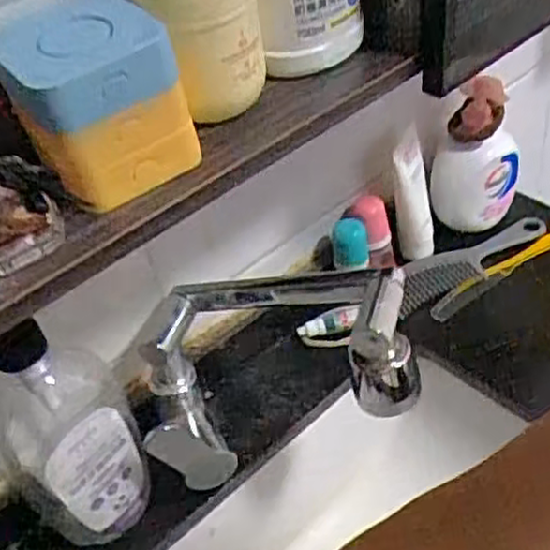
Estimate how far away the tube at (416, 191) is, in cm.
76.8
